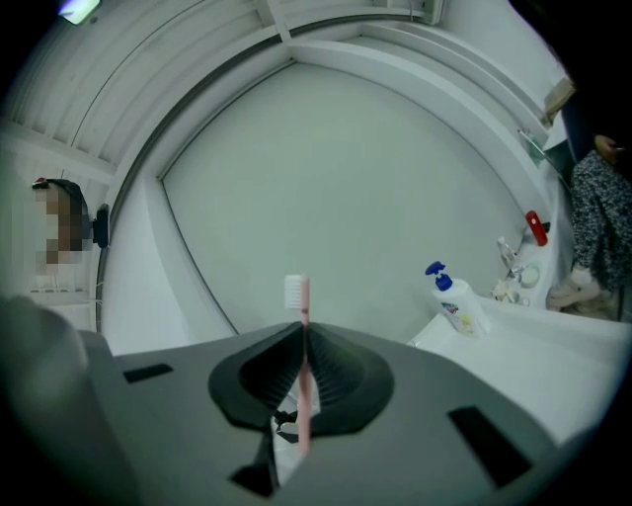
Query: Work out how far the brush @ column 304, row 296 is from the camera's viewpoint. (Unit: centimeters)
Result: ~11.0cm
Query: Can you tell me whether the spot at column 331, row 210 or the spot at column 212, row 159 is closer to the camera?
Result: The spot at column 331, row 210
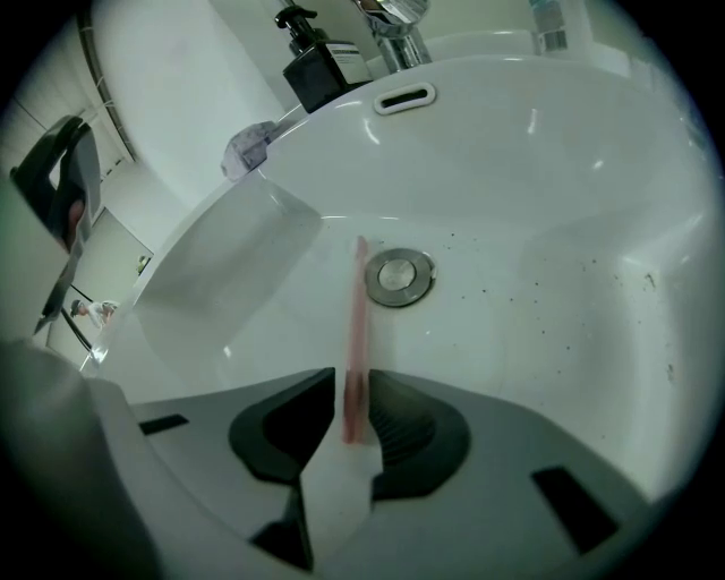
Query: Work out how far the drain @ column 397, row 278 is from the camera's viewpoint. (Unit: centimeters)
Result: ~14.7cm
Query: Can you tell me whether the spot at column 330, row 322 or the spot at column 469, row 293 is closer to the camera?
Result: The spot at column 469, row 293
